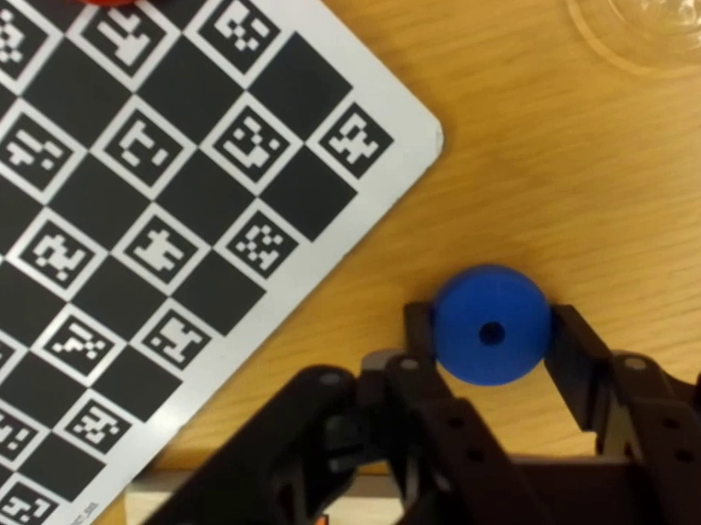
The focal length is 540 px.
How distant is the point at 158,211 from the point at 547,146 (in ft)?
0.369

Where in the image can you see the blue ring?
(493,306)

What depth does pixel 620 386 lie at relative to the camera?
111 millimetres

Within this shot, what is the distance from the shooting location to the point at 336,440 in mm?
114

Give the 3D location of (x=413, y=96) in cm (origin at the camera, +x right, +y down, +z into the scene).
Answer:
(1.7, -4.5, 14.4)

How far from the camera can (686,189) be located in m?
0.155

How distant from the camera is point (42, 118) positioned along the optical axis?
0.146 meters

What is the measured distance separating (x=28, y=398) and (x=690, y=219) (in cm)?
21.0

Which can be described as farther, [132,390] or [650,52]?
[132,390]

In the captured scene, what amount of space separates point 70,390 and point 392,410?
0.359 ft

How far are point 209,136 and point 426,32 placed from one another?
66 millimetres

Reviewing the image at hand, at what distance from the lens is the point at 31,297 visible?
0.161 meters

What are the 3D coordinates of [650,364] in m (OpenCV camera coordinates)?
(0.071, 0.024, 0.121)

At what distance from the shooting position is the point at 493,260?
16.3 cm

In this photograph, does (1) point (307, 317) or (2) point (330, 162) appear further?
(1) point (307, 317)

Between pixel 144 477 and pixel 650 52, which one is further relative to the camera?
pixel 144 477

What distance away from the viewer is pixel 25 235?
0.155m

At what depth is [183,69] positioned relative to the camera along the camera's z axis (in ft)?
0.466
